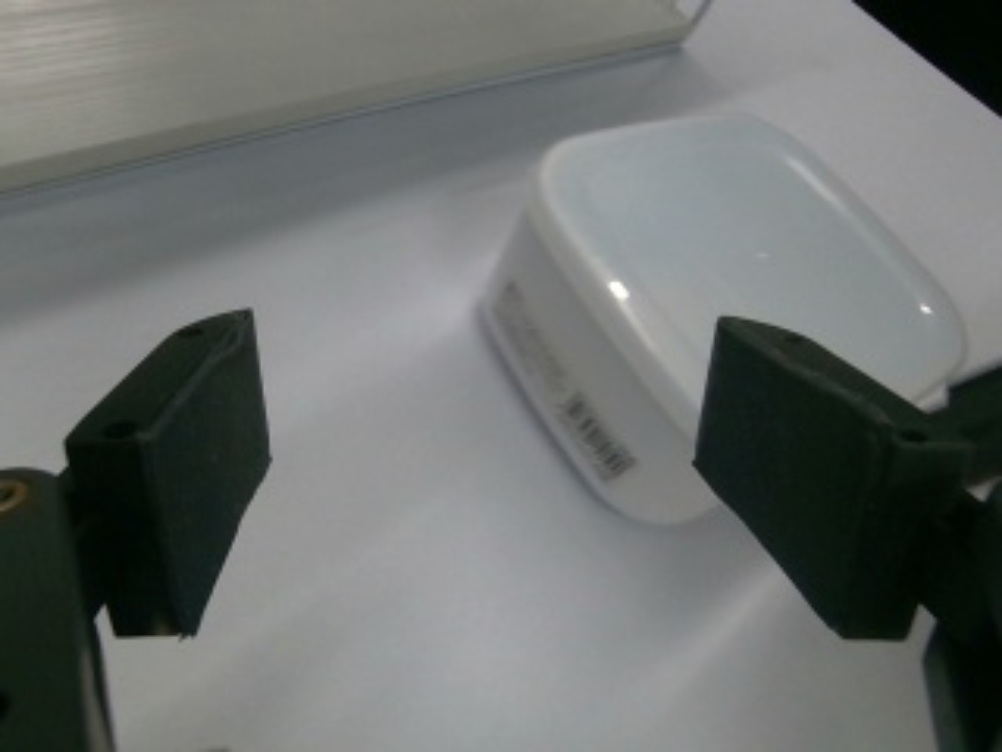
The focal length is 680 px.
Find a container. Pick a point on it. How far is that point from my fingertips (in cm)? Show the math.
Where the fingertips would meet: pixel (468, 346), depth: about 10.8 cm
Container: pixel (731, 267), depth: about 19.6 cm
Forward = object depth - fingertip depth = 19.6 - 10.8 = 8.8 cm
Right of the fingertips: about 8.0 cm
Down from the fingertips: about -2.7 cm
Distance = sqrt(forward^2 + right^2 + down^2) = sqrt(8.8^2 + 8.0^2 + (-2.7)^2) = 12.2 cm
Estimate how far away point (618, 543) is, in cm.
21.0
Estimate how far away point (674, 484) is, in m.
0.194
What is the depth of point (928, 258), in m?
0.352
